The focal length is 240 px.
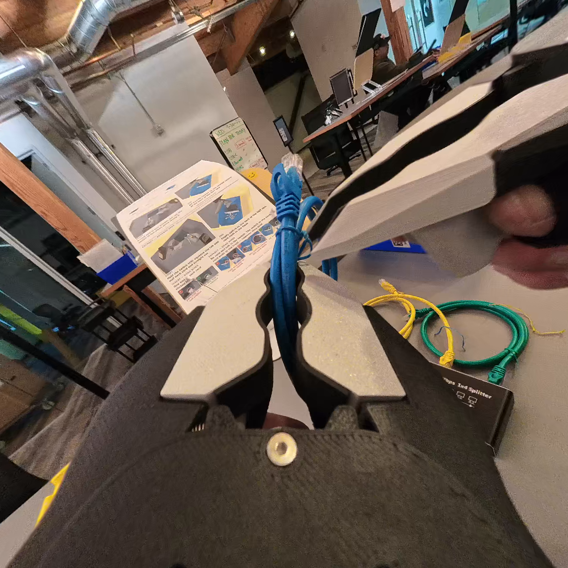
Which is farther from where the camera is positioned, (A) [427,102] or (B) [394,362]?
(A) [427,102]

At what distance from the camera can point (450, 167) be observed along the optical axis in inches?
2.95

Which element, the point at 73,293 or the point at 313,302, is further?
the point at 73,293

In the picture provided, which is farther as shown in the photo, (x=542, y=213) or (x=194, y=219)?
(x=194, y=219)

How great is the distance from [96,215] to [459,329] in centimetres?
424.7

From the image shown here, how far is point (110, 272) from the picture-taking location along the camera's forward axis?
1.47m

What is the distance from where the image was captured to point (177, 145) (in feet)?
13.23

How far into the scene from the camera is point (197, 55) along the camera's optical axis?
3.90 metres

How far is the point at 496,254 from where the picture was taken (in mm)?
112

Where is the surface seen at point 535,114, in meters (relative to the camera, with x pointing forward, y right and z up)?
(0.069, 0.073, 0.049)

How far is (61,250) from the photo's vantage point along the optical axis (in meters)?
3.39

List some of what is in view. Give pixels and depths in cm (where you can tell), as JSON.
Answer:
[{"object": "coiled green cord", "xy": [479, 335]}, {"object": "black switch box", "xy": [479, 405], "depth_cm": 24.8}, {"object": "clear plug", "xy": [292, 161]}, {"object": "bundled blue ethernet cord", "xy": [284, 245]}, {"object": "thin blue tie", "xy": [296, 231]}, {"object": "instruction sheet", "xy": [199, 230], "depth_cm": 50.3}]

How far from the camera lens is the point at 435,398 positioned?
0.06m

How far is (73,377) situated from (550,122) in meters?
2.07

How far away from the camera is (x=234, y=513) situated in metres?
0.04

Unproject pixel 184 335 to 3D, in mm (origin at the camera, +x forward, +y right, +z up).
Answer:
(80, -34, -17)

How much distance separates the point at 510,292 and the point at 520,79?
0.36 m

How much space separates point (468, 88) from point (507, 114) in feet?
0.17
